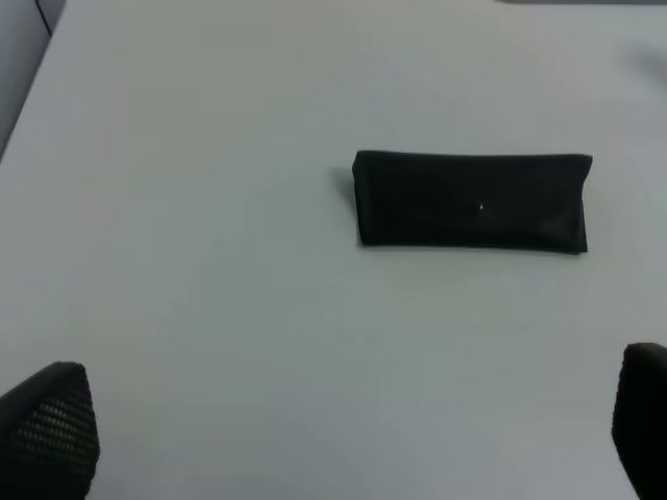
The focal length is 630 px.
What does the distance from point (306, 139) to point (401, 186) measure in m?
0.105

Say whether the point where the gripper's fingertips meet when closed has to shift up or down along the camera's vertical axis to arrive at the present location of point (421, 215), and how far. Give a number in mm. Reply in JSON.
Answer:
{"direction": "up", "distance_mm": 54}

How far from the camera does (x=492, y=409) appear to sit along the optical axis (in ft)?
1.288

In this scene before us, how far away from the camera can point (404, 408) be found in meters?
0.392

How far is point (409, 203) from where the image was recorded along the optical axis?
17.86 inches

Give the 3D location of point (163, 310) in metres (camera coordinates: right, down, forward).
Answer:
(-0.117, 0.040, 0.428)

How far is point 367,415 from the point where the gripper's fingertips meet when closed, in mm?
279

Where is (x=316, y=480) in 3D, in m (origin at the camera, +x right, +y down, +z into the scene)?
(-0.012, 0.132, 0.367)

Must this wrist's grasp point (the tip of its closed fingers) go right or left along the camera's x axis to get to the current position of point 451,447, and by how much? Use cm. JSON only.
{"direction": "right", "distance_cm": 6.5}

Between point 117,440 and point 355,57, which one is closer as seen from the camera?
point 117,440

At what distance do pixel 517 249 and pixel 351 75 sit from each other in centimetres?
21.8

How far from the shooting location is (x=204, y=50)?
0.577 m

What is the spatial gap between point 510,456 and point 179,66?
16.40 inches

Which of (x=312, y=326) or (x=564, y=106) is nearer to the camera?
(x=312, y=326)

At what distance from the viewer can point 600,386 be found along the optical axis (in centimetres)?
40.2

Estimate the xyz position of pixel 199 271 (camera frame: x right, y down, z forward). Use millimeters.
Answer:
(-96, 14, 447)

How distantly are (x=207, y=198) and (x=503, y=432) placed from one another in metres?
0.267

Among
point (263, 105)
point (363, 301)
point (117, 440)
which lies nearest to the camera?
point (117, 440)

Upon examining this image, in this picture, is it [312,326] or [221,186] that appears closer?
[312,326]

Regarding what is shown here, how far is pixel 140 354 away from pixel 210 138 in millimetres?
192

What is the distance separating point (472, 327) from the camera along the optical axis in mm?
424

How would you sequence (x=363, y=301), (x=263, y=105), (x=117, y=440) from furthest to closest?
(x=263, y=105), (x=363, y=301), (x=117, y=440)

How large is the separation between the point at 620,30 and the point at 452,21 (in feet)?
0.513

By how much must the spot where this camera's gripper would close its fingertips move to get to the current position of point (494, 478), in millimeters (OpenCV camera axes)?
(87, 103, 249)

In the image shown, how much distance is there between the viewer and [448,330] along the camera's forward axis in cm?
42.3

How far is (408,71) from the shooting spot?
0.565 metres

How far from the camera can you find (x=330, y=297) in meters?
0.436
